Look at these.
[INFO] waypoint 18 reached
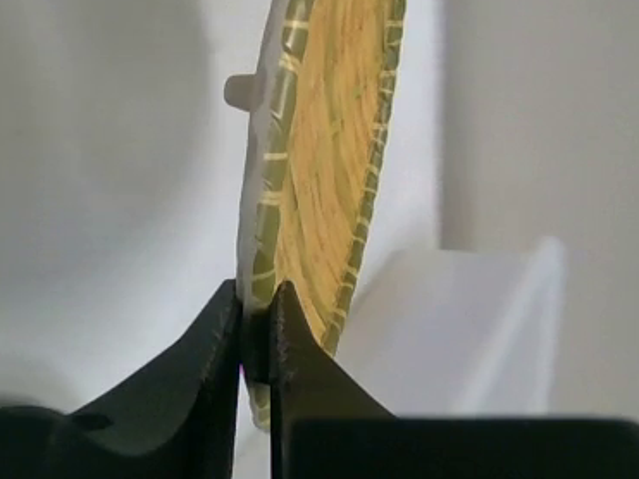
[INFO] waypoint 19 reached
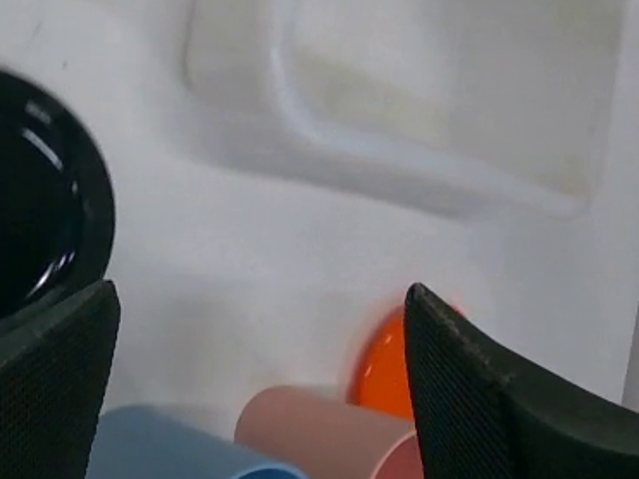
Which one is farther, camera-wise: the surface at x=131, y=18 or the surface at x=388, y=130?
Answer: The surface at x=388, y=130.
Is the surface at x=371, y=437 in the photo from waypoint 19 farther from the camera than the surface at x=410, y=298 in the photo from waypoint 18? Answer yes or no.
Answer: No.
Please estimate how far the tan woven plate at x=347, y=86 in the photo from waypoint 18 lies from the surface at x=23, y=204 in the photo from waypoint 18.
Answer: Around 138 mm.
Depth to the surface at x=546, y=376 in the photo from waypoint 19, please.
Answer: Around 93 mm.
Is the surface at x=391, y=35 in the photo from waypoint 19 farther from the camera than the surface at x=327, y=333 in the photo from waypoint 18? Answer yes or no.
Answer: Yes.
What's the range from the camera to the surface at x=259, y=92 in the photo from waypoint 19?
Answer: Around 293 mm.
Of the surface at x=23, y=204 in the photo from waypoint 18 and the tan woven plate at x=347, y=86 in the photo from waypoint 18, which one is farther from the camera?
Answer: The surface at x=23, y=204 in the photo from waypoint 18.
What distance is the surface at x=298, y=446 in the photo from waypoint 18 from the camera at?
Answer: Around 34 mm.
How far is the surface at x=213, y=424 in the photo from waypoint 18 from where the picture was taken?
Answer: Around 78 mm.
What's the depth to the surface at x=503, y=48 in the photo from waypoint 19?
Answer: Around 536 mm.
